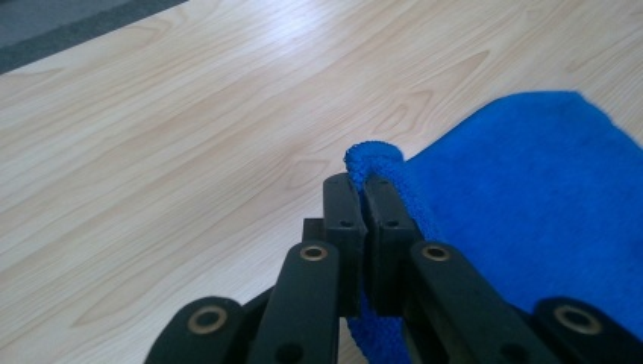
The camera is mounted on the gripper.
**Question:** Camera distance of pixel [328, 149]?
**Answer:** ~21.3 centimeters

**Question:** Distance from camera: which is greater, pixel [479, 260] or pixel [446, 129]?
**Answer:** Pixel [446, 129]

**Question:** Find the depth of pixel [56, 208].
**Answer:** ~18.3 centimeters

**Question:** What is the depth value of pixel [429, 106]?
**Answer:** ~23.5 centimeters

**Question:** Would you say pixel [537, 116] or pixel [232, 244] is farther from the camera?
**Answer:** Pixel [537, 116]

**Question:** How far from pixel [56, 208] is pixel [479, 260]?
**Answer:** ~23.8 centimeters

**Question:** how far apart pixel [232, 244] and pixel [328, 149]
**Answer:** ~8.3 centimeters

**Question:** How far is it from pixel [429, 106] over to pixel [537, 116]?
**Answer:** ~7.5 centimeters

